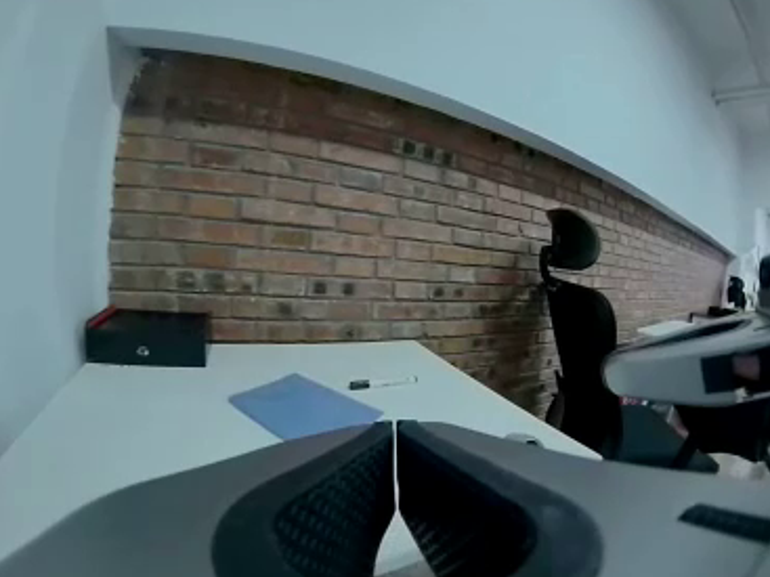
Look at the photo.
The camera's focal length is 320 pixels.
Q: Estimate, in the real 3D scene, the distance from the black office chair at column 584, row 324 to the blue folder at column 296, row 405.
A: 0.756 m.
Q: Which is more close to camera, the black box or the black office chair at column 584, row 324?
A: The black box.
